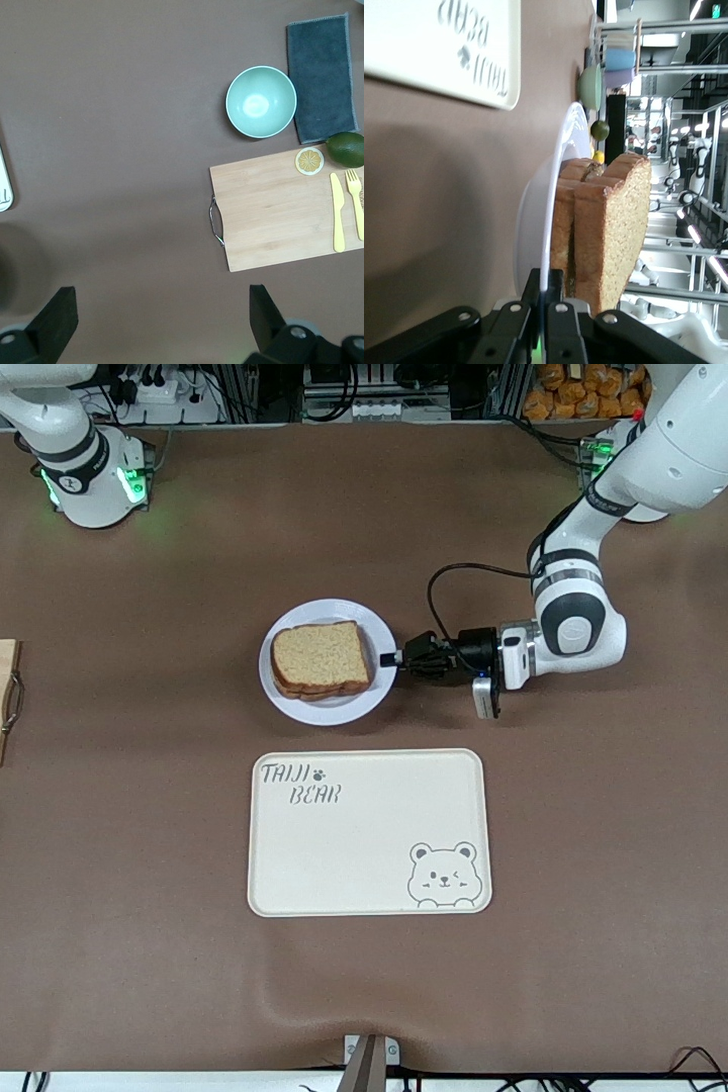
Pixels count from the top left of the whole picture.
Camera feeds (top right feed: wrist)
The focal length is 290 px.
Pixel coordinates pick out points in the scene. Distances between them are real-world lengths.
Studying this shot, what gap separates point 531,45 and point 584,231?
358 mm

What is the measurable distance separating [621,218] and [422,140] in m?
0.153

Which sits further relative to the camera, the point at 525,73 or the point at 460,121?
the point at 525,73

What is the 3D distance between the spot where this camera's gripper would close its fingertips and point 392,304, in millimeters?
104

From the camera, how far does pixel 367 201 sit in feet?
0.575

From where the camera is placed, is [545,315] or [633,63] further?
[633,63]

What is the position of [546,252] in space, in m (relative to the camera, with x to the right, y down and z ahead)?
(0.000, 0.035, 0.144)

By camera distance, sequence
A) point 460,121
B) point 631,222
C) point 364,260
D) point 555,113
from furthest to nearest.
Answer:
1. point 555,113
2. point 460,121
3. point 631,222
4. point 364,260

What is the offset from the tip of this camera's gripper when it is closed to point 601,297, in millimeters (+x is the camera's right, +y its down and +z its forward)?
(36, 11, 24)

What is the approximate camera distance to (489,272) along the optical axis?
332mm

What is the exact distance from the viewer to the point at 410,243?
20.9 centimetres

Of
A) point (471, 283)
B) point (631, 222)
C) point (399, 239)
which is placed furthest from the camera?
point (471, 283)

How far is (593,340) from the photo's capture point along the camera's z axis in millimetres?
107

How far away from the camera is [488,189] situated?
324 mm

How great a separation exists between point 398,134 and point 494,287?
219 millimetres

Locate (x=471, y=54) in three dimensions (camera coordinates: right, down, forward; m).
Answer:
(-0.068, -0.117, 0.274)

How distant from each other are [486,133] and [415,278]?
0.161m

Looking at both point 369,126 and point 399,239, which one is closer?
point 369,126

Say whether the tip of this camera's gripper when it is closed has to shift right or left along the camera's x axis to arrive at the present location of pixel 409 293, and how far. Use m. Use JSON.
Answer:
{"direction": "left", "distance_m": 0.094}

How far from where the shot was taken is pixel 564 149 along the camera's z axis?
0.223 meters

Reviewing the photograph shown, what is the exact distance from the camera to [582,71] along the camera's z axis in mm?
915

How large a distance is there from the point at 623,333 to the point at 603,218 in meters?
0.079

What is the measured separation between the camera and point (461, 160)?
10.66 inches

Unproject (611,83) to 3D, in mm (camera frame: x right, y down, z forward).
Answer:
(254, -383, 1125)

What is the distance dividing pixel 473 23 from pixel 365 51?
13.6 cm

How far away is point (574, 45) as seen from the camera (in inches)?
30.36

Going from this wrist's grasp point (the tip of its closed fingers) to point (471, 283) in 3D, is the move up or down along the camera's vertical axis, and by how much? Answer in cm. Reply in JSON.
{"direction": "down", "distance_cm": 3.6}
